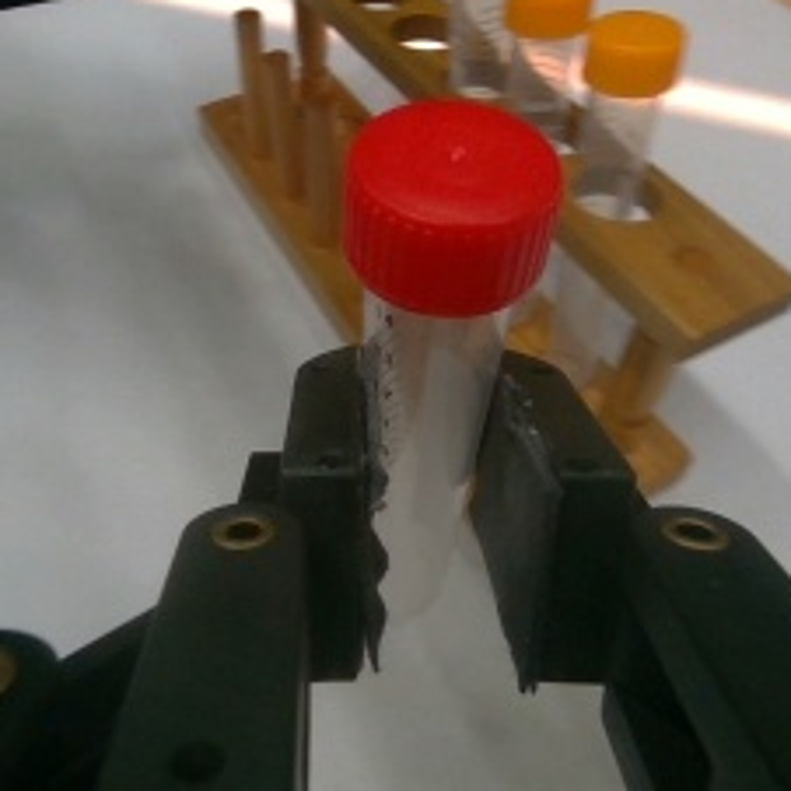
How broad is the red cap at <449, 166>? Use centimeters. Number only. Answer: 1.6
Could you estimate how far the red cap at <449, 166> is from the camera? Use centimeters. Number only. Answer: 6.0
